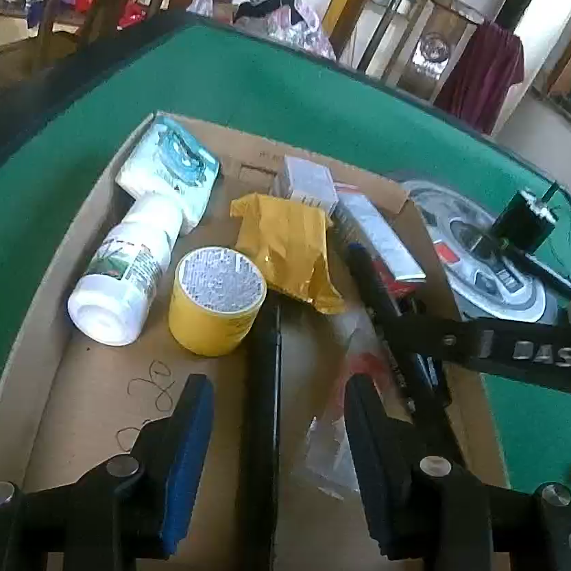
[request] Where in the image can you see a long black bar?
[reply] [263, 448]
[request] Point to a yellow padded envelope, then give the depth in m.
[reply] [290, 246], 0.210 m
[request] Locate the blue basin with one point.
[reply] I can't answer that: there isn't a blue basin in the photo.
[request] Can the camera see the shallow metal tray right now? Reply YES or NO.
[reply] NO
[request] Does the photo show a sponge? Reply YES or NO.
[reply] NO
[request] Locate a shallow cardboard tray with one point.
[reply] [81, 366]
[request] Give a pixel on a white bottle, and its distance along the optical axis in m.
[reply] [129, 270], 0.160 m
